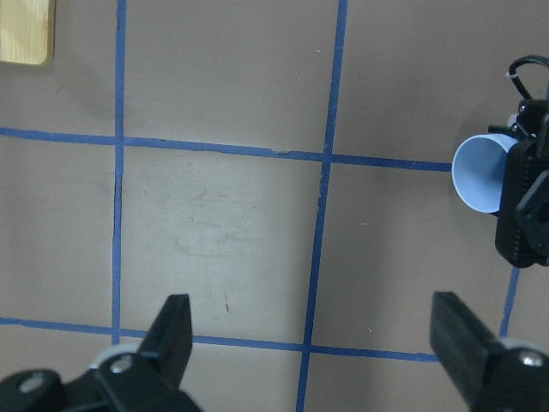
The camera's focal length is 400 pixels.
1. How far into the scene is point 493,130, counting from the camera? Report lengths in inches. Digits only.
16.9
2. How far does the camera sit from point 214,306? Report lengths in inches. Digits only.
19.4
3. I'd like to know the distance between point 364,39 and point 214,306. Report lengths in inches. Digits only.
14.0
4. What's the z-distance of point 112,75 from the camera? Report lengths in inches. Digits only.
17.6
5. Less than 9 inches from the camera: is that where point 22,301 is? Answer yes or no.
No.
